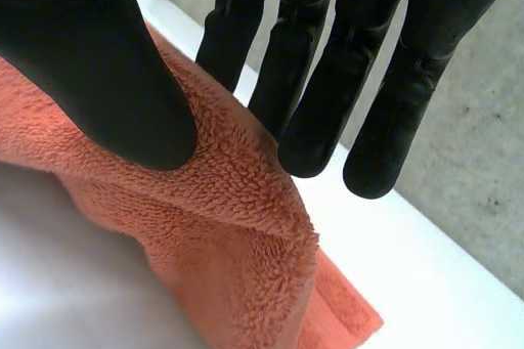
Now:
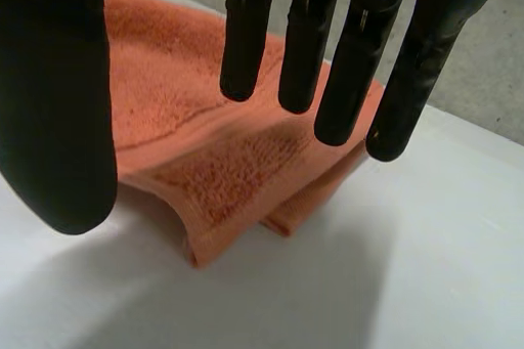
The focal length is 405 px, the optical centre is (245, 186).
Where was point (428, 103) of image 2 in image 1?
[514, 292]
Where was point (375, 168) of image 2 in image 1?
out of view
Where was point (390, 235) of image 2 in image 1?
out of view
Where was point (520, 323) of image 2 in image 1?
out of view
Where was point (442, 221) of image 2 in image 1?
out of view
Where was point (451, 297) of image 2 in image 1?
out of view
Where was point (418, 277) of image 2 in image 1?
out of view
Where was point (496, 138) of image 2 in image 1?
out of view
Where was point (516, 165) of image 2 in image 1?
out of view
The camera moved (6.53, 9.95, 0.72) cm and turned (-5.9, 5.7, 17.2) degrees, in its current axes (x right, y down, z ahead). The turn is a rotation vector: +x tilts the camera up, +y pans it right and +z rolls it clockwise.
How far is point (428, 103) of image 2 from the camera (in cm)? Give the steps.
Same point in image 1: (514, 292)
Lens distortion: small
With the camera's turn undone = (514, 292) rotated by (5.9, -5.7, -17.2) degrees = (469, 172)
Parallax in y = 172 - 103 = 69 px
Pixels from centre = 172 - 186 = -14 px
Depth = (focal length * move down - pixels from centre * move ahead) / parallax = (405 * 9.95 - (-14) * 0.72) / 69 = (4029.75 - (-10.08)) / 69 = 4039.83 / 69 = 58.5 cm
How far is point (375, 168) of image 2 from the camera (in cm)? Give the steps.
Same point in image 1: out of view, so can't triangulate
Estimated depth ~ 38.5 cm
